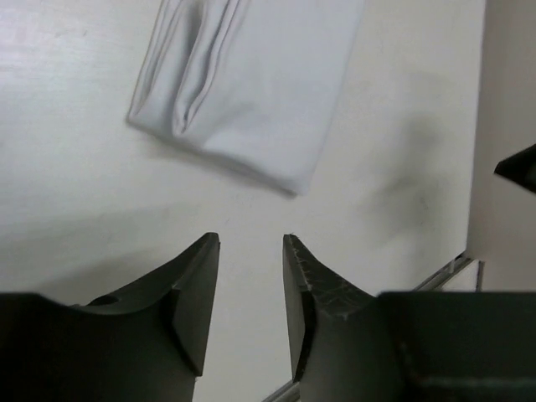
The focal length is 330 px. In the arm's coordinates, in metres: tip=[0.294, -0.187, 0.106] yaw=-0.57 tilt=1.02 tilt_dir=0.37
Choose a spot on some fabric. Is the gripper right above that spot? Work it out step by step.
Fabric: pixel (243, 75)
Going straight down, the gripper lands at: (154, 216)
Error right in the image ~ 0.049 m
Error up in the image ~ 0.092 m
Image right, in the arm's axes = (cos(yaw), sin(yaw)) = (cos(-0.57), sin(-0.57)) = (0.842, -0.540)
Image up, in the arm's axes = (-sin(yaw), cos(yaw)) = (0.540, 0.842)
Move = error right * image right + error up * image up = 0.049 * (0.842, -0.540) + 0.092 * (0.540, 0.842) = (0.091, 0.051) m
Goal = tip + move = (0.294, -0.187) + (0.091, 0.051) = (0.385, -0.136) m
Distance to move = sqrt(0.091**2 + 0.051**2) = 0.104 m
Lined up (within 0.02 m)? 0.104 >= 0.02, so no
